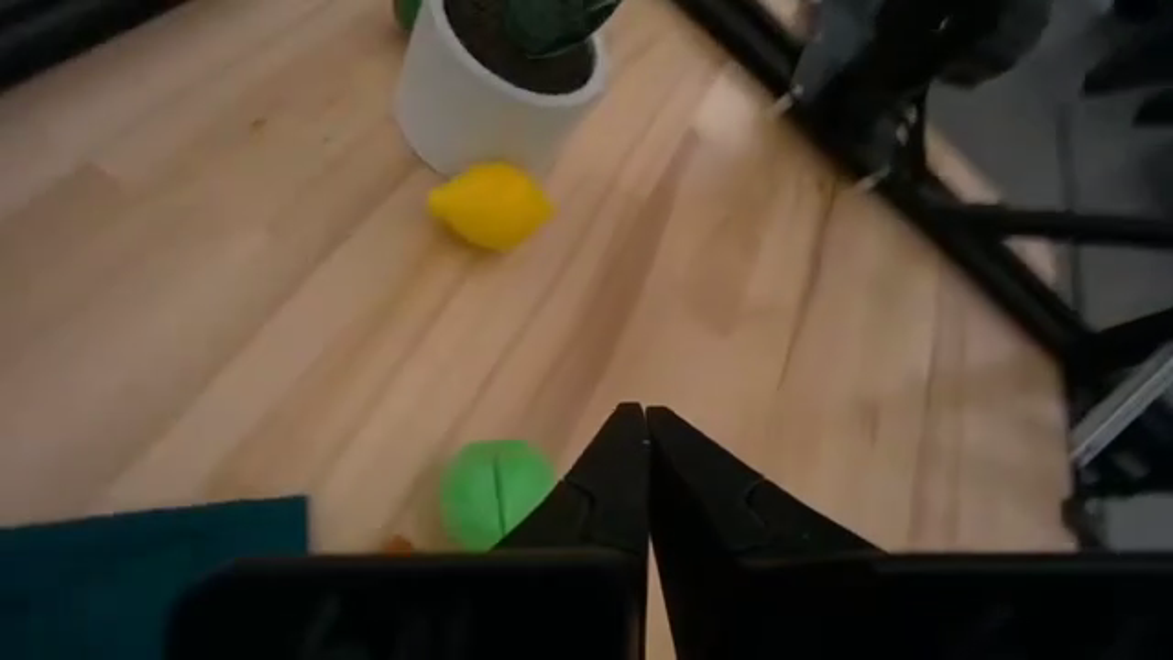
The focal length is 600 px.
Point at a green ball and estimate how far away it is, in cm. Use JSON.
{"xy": [499, 477], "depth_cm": 22.9}
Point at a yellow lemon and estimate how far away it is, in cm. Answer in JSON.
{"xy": [490, 204], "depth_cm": 28.7}
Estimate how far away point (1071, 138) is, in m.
3.681
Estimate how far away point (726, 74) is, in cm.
50.1
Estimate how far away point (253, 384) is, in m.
0.238
